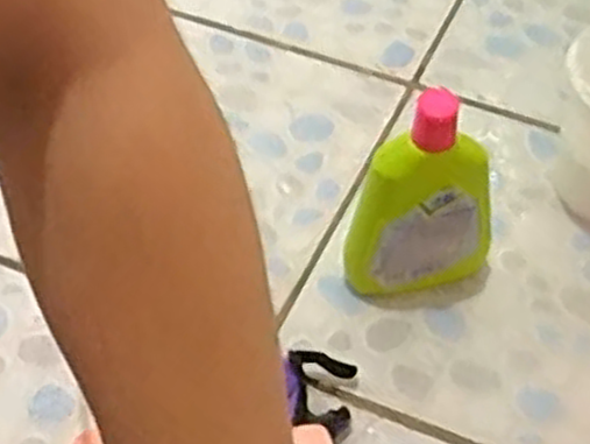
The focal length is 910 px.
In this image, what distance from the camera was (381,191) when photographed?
1.913ft

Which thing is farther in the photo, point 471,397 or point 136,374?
point 471,397

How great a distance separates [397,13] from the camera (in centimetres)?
86.2

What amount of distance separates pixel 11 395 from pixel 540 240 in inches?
15.26

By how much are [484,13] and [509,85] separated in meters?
0.097

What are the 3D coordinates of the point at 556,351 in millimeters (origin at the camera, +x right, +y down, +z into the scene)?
(179, 88, 617)

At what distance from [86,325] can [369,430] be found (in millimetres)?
311

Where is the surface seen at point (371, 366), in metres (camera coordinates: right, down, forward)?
(0.052, 0.097, 0.612)

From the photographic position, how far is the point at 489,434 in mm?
579

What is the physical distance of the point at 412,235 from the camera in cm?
59.7

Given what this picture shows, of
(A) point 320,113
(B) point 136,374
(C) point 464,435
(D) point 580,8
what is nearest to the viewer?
(B) point 136,374

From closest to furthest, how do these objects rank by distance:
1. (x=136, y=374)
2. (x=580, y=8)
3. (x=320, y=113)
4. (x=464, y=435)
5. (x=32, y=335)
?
(x=136, y=374) < (x=464, y=435) < (x=32, y=335) < (x=320, y=113) < (x=580, y=8)

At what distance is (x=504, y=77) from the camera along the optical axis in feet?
2.608

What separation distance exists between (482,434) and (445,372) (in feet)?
0.162

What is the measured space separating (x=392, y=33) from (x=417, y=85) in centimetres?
9.0

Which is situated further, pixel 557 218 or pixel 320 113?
pixel 320 113

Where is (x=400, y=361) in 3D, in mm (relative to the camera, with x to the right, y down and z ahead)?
(71, 94, 614)

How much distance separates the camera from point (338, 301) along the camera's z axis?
64.8 centimetres

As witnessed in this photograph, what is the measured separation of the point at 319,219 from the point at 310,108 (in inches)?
4.23

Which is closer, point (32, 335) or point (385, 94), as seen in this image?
point (32, 335)

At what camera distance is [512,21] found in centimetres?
84.6

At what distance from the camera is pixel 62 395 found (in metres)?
0.615

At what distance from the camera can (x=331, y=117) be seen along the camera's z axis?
2.520ft
